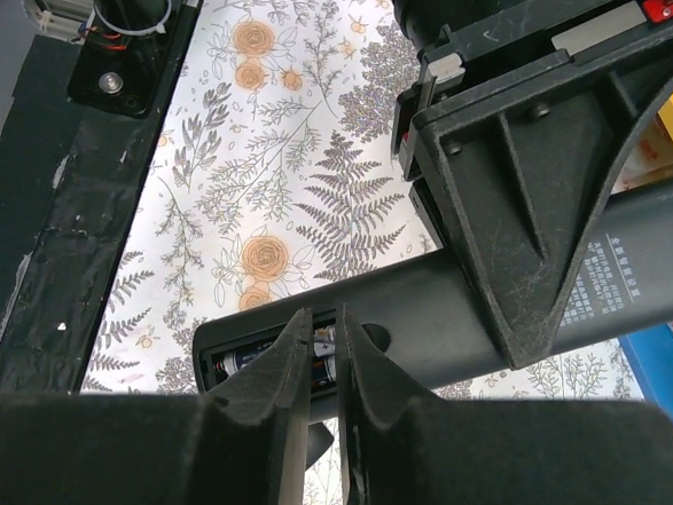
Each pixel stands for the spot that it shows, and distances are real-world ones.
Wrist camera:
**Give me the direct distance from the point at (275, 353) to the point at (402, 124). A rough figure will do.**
roughly 10 centimeters

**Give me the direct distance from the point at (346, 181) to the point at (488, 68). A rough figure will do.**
roughly 28 centimeters

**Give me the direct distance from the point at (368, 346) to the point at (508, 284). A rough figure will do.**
roughly 6 centimeters

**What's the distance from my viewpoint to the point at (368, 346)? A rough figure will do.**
roughly 11 centimeters

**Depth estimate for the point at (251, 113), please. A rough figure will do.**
roughly 41 centimeters

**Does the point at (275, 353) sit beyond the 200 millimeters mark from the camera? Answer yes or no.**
no

